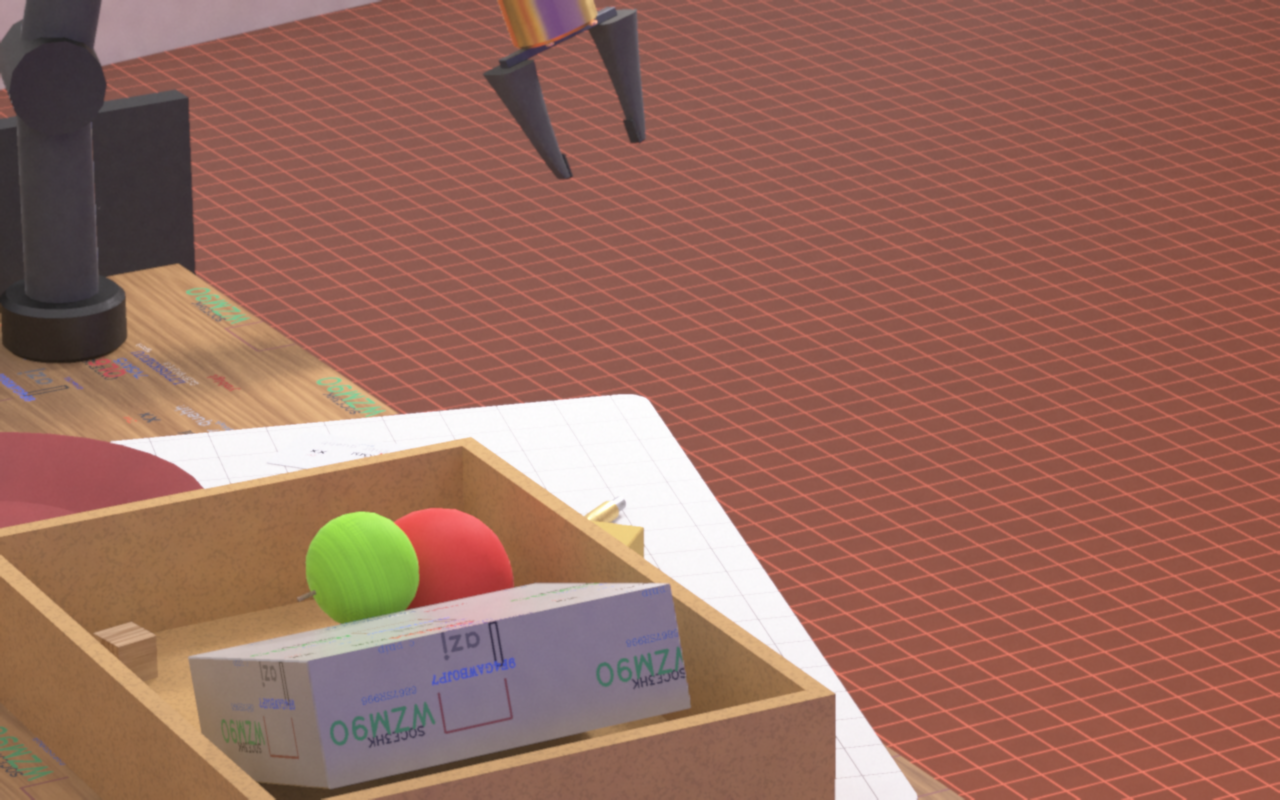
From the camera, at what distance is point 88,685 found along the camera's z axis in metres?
2.70

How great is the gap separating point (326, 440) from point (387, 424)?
44 millimetres

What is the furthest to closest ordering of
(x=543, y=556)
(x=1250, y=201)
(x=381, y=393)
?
(x=1250, y=201), (x=381, y=393), (x=543, y=556)

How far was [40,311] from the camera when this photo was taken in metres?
3.29

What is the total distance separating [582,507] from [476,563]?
10.28 inches

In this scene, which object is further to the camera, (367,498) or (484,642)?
(367,498)

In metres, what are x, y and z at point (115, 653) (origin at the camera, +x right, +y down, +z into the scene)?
(-0.273, 0.132, 2.828)

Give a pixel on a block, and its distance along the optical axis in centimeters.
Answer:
[132, 648], 283.1 centimeters

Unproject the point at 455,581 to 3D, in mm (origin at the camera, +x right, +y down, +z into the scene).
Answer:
(-96, 94, 2812)

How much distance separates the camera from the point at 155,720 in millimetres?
2624

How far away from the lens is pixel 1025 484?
481.3cm

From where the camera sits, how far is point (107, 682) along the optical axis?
2675 millimetres

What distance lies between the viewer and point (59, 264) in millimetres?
3295

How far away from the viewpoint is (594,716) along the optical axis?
2649 millimetres

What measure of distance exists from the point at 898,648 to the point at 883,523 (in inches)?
10.84

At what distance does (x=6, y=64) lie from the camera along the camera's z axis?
3262mm

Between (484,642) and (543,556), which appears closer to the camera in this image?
(484,642)

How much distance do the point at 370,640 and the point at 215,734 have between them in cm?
11.9
